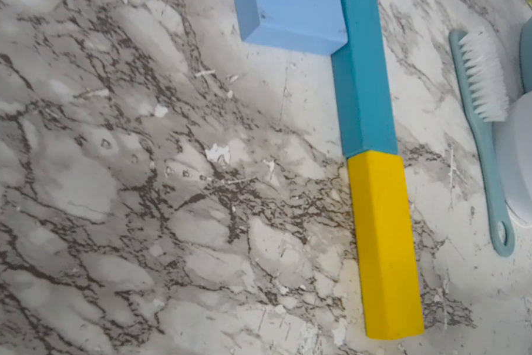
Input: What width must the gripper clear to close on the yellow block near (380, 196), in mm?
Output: ~30 millimetres
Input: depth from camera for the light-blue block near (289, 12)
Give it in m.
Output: ~0.189 metres
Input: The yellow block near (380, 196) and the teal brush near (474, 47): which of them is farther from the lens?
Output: The teal brush
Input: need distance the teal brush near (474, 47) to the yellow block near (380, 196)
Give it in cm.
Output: ~17.6 centimetres
